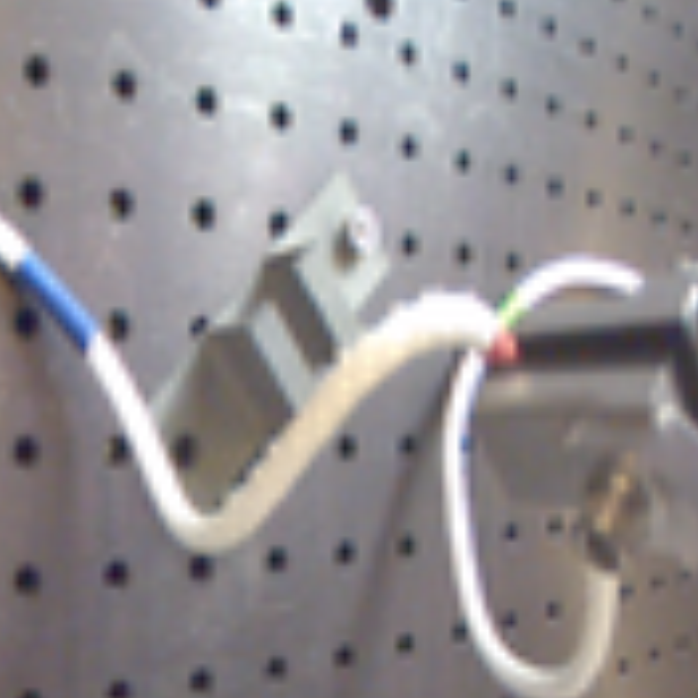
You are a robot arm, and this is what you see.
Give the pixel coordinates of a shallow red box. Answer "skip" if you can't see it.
skip

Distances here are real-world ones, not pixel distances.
How much distance lies between the point at x=368, y=670 and the point at x=115, y=392, point to point? Round it.
I'd say 11 cm.

Please estimate how far the point at x=440, y=59 lies from the fixture near x=273, y=329. Round it. Answer "skip" if you can't see it.
They're about 11 cm apart.

